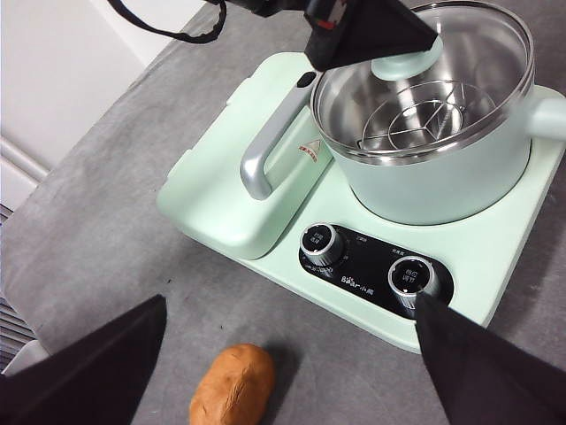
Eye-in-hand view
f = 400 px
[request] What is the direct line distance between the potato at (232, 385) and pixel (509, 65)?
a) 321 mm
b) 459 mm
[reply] a
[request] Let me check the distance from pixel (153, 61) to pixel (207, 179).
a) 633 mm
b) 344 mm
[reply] a
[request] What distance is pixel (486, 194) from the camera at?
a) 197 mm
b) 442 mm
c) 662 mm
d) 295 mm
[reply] d
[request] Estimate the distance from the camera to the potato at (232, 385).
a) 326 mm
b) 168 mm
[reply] a
